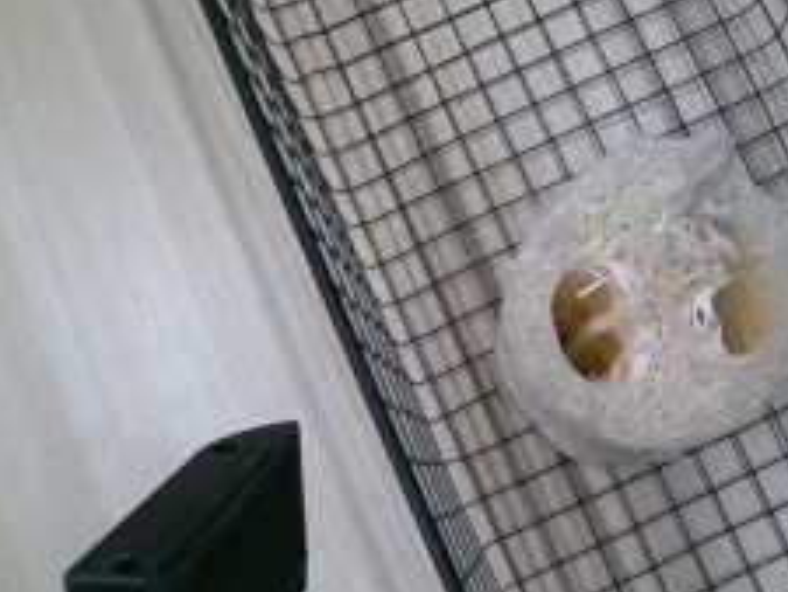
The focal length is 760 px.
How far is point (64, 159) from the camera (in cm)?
24.4
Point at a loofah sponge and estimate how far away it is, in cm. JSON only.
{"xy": [660, 296], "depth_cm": 15.2}
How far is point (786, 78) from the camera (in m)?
0.235
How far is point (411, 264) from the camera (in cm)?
23.7
